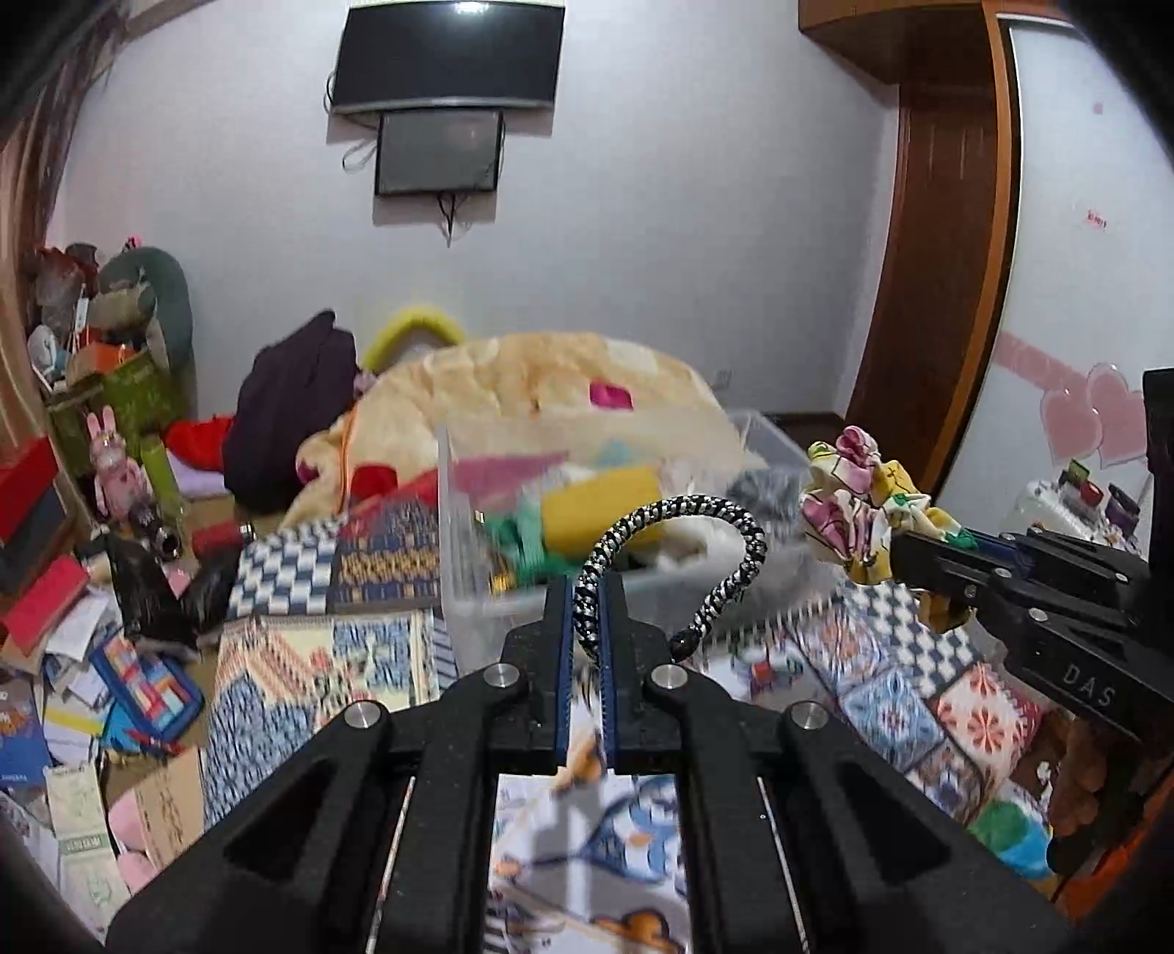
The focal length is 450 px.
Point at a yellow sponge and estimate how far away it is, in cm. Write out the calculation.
Location: (580, 511)
Endpoints: (543, 533), (659, 490)
Size in pixels = √((659 − 543)² + (533 − 490)²) = 124 px
Actual size ≈ 6.3 cm
Depth = focal length × actual size ÷ size in pixels = 450 × 6.3 ÷ 124 = 22.9 cm
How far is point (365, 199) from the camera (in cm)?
113.4
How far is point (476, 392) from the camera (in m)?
0.776
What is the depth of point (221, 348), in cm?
117.8
